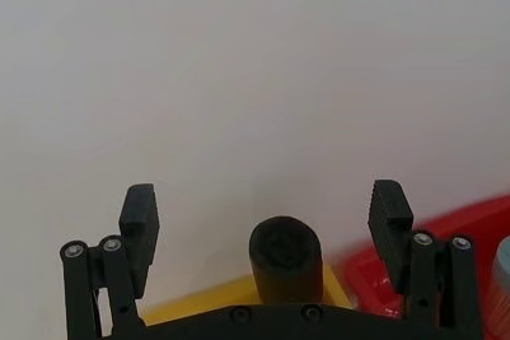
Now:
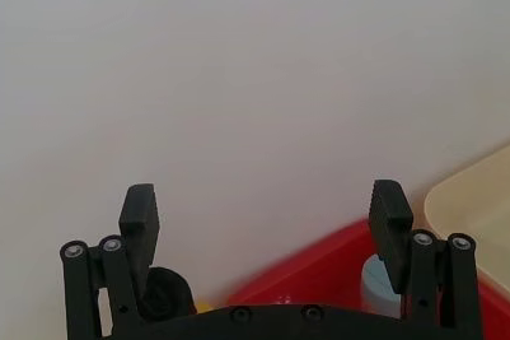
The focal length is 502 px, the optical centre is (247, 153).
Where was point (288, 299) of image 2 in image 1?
hidden
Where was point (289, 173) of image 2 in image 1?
[428, 136]
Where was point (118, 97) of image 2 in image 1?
[266, 39]
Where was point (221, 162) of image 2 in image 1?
[360, 117]
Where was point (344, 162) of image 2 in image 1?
[489, 130]
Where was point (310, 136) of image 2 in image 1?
[457, 98]
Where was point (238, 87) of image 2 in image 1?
[387, 37]
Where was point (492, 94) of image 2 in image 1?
out of view
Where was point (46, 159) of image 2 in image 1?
[191, 98]
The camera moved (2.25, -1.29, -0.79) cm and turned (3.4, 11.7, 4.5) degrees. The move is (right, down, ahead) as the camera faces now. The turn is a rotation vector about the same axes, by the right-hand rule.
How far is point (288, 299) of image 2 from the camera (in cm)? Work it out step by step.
Match in image 1: hidden, so can't triangulate
Depth by eye ≈ 43.9 cm
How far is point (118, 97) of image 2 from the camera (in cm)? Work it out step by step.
Match in image 1: (266, 39)
Lens distortion: small
Corrected for the turn = (266, 39) rotated by (-3.4, -11.7, -4.5) degrees = (155, 71)
Disparity in x = 155 - 118 = 37 px
Pixels from centre = 155 - 247 = -92 px
Depth = (focal length × move right - pixels from centre × move ahead) / disparity = (502 × 2.25 - (-92) × (-0.79)) / 37 = (1129.5 - 72.68) / 37 = 1056.82 / 37 = 28.6 cm
